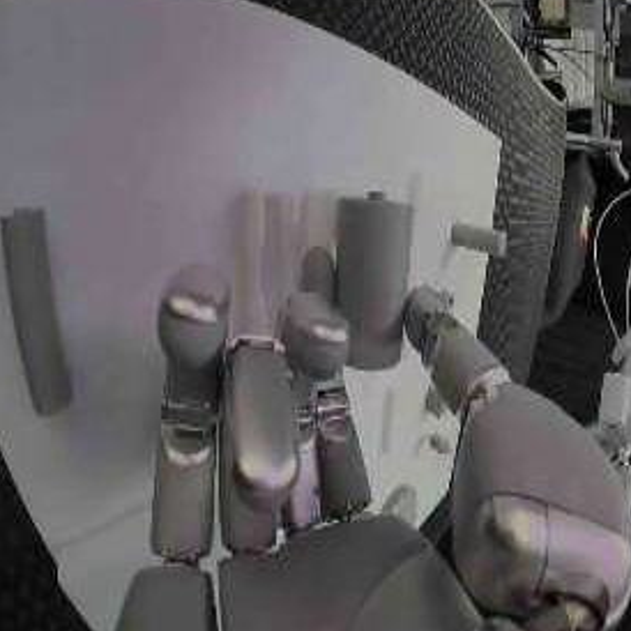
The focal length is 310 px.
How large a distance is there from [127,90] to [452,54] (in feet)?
0.74

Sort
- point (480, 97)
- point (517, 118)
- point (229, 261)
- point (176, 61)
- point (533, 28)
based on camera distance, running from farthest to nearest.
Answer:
point (533, 28), point (517, 118), point (480, 97), point (229, 261), point (176, 61)

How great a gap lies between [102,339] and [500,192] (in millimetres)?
363

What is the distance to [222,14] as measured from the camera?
0.338 ft

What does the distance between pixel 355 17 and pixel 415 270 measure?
135 millimetres

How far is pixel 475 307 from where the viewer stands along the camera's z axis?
29.7 centimetres

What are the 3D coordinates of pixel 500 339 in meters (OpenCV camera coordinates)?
(0.268, 0.026, 0.390)

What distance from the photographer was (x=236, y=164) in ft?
0.41

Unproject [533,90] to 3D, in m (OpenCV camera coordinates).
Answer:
(0.289, -0.262, 0.315)

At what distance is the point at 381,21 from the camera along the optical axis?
15.0cm

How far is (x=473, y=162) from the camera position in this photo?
23.6 centimetres

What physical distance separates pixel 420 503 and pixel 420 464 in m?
0.06

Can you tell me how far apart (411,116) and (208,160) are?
13.1 cm

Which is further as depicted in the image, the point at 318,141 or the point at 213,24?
the point at 318,141

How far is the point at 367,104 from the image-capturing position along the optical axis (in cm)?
15.6

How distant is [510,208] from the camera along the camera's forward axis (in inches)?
12.65

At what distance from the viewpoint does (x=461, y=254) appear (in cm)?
25.0

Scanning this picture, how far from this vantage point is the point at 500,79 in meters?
0.25

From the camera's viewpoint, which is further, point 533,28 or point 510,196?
point 533,28

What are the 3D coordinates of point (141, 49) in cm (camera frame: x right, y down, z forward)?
(-6.7, -7.7, 9.0)

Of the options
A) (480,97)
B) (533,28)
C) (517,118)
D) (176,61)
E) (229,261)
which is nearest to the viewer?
(176,61)

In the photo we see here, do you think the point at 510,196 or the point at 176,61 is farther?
the point at 510,196

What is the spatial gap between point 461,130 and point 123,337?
254 mm
